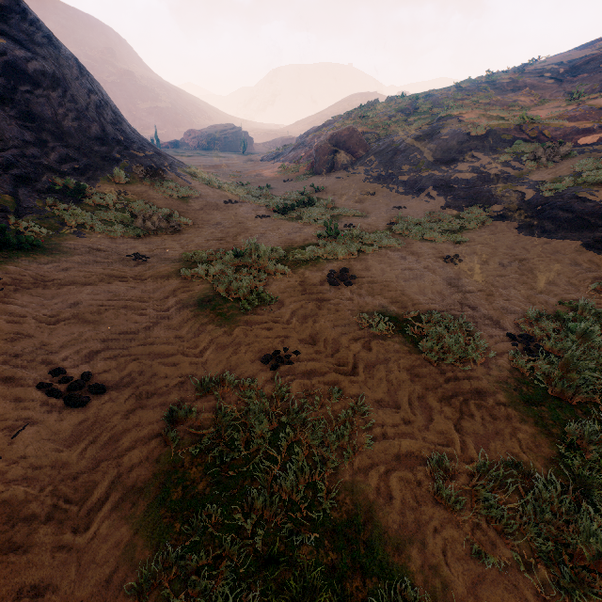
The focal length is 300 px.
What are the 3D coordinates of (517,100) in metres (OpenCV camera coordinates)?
(14.65, -13.57, 20.34)

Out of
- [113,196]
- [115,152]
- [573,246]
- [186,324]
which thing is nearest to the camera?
[186,324]

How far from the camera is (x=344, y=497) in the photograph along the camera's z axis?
2.41 m

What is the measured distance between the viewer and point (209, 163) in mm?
32312

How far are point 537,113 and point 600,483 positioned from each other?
21077mm

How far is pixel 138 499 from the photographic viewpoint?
2.33m

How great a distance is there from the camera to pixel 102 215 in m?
8.31

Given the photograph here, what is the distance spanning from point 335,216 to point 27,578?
11.3 meters

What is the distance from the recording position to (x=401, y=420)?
310 cm

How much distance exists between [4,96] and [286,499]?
1362 centimetres

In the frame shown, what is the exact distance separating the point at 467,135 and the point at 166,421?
18083 millimetres

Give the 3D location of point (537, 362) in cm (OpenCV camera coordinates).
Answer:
(305, 79, 388)

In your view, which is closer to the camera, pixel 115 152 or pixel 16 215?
pixel 16 215

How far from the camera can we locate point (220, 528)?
2.18 metres

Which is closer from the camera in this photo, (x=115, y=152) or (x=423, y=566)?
(x=423, y=566)

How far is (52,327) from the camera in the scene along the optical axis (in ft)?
12.6

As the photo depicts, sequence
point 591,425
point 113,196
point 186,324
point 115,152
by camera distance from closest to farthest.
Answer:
point 591,425 < point 186,324 < point 113,196 < point 115,152

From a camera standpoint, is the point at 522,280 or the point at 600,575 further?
the point at 522,280

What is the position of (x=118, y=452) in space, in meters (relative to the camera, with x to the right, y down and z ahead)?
(-1.60, 1.33, 2.64)

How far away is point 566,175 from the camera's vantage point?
10.1 meters

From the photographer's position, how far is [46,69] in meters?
10.8

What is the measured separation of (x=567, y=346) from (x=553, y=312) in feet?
4.96

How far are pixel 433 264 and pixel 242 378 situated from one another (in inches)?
226
